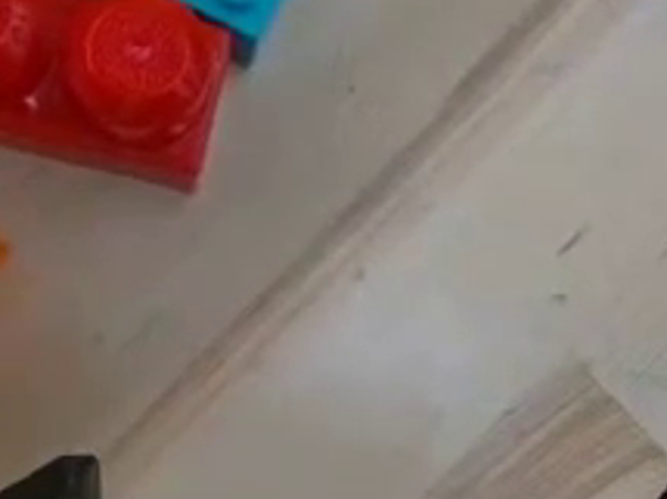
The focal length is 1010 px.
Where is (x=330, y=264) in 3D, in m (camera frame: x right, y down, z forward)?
(-0.001, 0.004, 0.222)

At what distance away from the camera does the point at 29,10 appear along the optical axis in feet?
0.600

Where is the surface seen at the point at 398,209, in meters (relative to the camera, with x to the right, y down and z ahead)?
(0.014, -0.009, 0.226)

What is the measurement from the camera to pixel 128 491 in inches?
8.22

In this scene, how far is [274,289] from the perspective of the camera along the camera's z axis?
0.720 ft

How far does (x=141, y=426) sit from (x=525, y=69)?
0.387 ft

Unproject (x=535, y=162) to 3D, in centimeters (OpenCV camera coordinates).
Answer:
(4.5, -1.9, 23.3)

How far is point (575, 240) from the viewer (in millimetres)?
232

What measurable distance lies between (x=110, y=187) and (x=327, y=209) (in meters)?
0.047

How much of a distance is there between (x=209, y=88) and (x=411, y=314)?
0.220 feet

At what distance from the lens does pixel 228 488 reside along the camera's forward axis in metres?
0.212

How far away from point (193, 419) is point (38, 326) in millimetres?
38

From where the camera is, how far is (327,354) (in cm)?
22.0

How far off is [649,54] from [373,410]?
0.106 metres

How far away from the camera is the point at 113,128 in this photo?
0.619 feet

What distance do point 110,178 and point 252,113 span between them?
0.113 ft

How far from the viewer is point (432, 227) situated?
227 millimetres

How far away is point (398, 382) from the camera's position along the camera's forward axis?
0.726 feet
